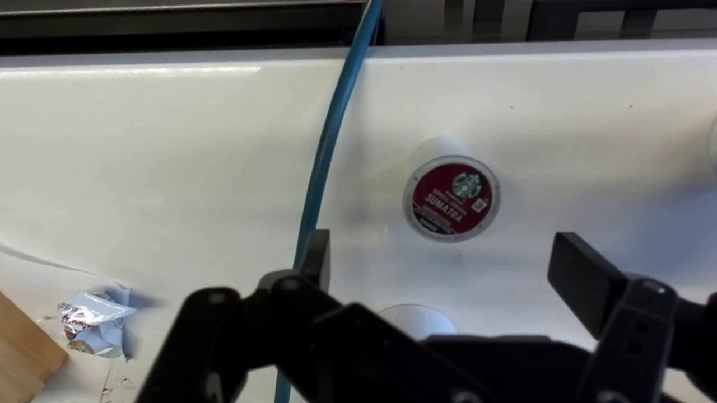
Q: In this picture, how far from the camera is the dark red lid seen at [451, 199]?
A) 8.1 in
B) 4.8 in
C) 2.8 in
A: A
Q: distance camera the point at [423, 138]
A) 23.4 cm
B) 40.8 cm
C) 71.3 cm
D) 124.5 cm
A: A
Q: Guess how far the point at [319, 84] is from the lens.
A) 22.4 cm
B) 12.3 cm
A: A
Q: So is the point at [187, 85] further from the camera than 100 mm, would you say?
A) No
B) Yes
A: B
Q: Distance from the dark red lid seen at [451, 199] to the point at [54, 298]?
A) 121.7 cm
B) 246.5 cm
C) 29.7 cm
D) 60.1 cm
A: C
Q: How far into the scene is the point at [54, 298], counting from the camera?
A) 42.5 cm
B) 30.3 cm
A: B
